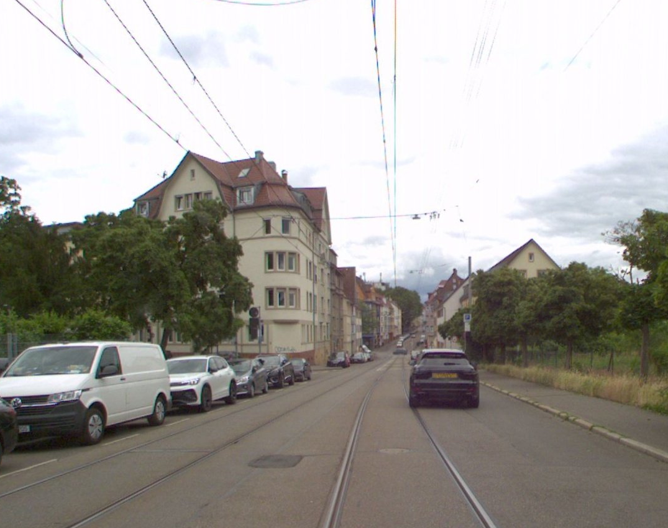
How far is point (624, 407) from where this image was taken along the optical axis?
14723 mm

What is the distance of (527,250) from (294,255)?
26.6 m

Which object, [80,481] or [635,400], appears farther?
[635,400]

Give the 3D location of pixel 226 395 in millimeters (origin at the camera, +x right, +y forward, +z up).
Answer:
(-3288, 19192, -4136)

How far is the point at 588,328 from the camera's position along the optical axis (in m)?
23.7

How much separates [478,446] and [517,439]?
132cm

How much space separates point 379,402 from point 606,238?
8673 millimetres

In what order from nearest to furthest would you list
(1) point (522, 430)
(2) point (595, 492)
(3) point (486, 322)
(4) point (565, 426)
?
(2) point (595, 492) < (1) point (522, 430) < (4) point (565, 426) < (3) point (486, 322)

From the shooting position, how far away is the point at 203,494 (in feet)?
22.1

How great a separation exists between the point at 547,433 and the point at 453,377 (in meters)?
4.48

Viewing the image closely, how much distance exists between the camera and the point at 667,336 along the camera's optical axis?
4217cm

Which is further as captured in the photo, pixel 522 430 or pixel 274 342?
pixel 274 342

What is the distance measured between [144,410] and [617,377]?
13.8 metres

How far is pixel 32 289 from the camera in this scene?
3823 cm

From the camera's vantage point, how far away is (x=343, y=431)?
11.7 metres

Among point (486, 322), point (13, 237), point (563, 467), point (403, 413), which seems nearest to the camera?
point (563, 467)

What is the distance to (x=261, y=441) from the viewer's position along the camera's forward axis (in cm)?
1037

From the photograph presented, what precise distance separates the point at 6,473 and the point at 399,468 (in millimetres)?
5589

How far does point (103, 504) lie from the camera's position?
6.34m

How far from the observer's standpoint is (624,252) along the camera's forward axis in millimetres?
17687

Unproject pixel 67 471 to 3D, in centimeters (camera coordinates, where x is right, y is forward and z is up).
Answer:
(-352, 832, -277)

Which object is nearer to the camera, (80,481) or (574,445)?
(80,481)

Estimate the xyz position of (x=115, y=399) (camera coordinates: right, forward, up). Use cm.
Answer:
(-424, 1233, -270)
